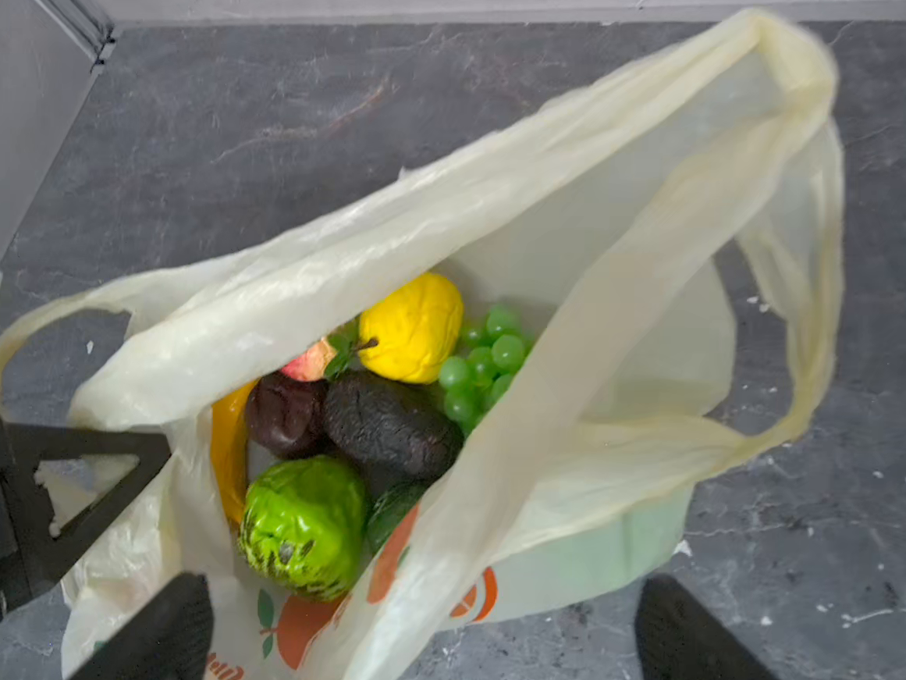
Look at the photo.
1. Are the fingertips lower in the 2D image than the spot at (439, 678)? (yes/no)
No
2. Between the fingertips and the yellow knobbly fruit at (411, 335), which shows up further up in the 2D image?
The yellow knobbly fruit at (411, 335)
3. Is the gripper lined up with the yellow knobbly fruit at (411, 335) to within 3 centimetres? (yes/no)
No
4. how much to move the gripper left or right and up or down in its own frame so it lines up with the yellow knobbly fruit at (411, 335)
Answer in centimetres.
0.7 centimetres left; 6.7 centimetres down
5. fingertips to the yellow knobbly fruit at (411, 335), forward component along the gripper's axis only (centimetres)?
19.8 centimetres
